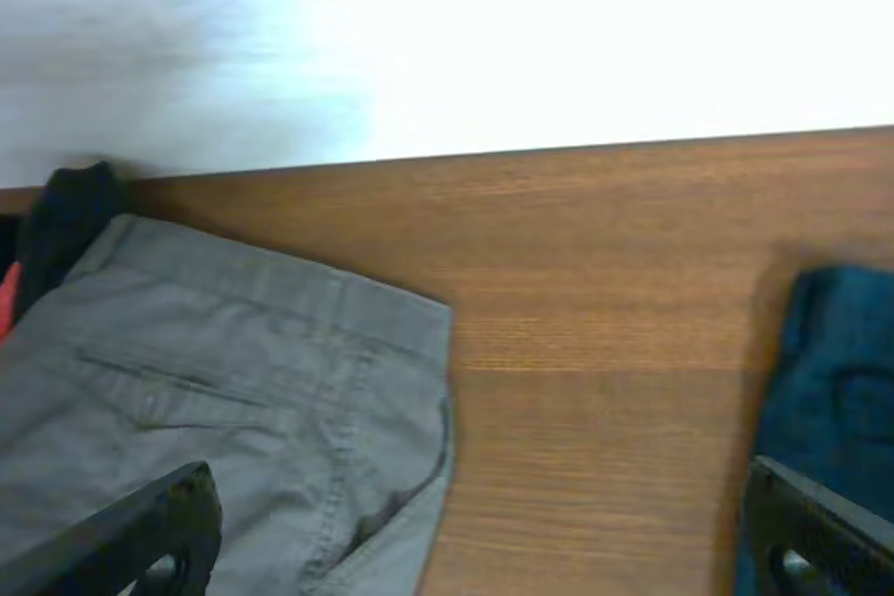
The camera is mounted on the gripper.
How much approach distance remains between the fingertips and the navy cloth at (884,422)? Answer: about 16.0 centimeters
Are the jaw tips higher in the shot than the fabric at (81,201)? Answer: no
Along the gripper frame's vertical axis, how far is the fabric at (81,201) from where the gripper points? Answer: 2.7 centimeters down
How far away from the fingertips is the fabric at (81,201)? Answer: about 39.3 centimeters
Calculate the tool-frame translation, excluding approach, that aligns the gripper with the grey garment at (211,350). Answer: 17.4 centimeters to the left and 10.7 centimeters down
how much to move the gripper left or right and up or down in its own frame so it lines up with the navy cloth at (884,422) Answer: 21.9 centimeters to the right and 11.6 centimeters down
